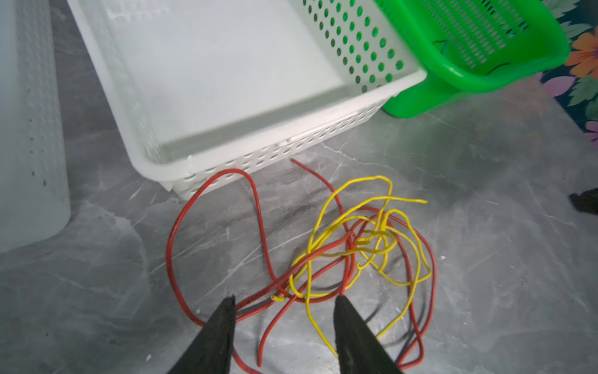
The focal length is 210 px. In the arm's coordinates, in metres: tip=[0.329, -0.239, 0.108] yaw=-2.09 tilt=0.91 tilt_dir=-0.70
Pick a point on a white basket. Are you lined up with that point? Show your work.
White basket: pixel (233, 82)
Where the gripper would land if lowered straight down: (264, 297)
Gap right in the picture ≈ -0.048 m
Gap up in the picture ≈ 0.210 m
Picture right, in the arm's axes = (cos(yaw), sin(yaw)) = (cos(-2.09), sin(-2.09)) = (-0.496, -0.868)
Picture up, in the arm's axes = (-sin(yaw), cos(yaw)) = (0.868, -0.496)
Move = gap right × picture right + gap up × picture up = -0.048 × (-0.496, -0.868) + 0.210 × (0.868, -0.496) = (0.206, -0.062) m
Target = tip + move = (0.329, -0.239) + (0.206, -0.062) = (0.535, -0.301) m
Distance to move = √(0.206² + (-0.062)²) = 0.215 m
Lined up (within 0.02 m)? 0.215 ≥ 0.02, so no
